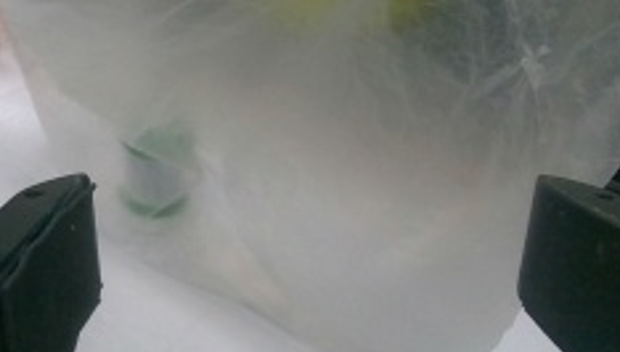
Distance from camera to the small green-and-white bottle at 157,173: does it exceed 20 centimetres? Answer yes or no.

yes

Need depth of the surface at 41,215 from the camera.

around 8.2 centimetres

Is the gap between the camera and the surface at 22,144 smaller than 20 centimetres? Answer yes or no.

no

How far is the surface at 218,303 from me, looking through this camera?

around 29.5 centimetres

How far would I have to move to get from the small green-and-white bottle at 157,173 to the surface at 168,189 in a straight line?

around 1.1 centimetres

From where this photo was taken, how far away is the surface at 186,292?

around 29.6 centimetres

